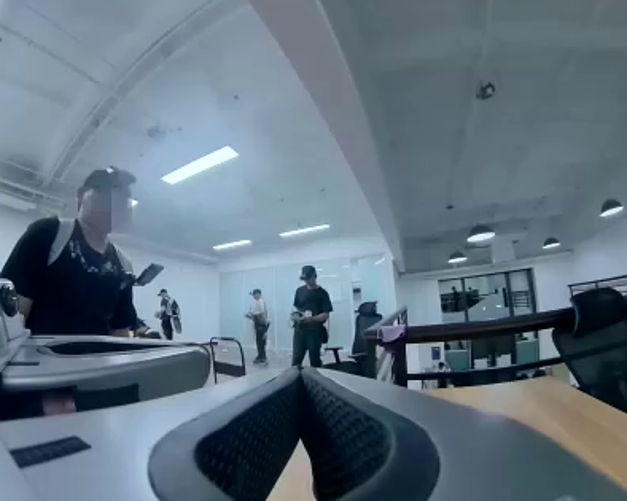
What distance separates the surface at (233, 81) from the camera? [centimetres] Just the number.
228
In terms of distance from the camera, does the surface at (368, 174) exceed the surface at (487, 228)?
No
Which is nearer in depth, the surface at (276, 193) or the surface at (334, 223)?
surface at (276, 193)
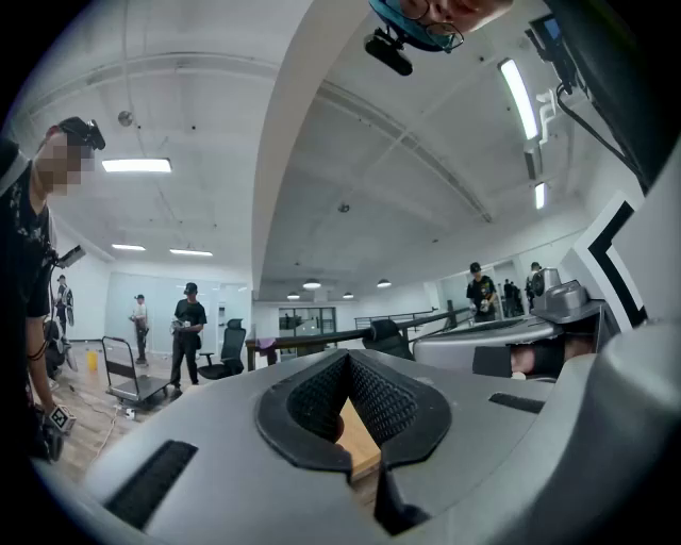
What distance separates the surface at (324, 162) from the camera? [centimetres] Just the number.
220
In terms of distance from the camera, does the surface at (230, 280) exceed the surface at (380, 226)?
Yes
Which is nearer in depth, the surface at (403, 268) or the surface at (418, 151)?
surface at (418, 151)
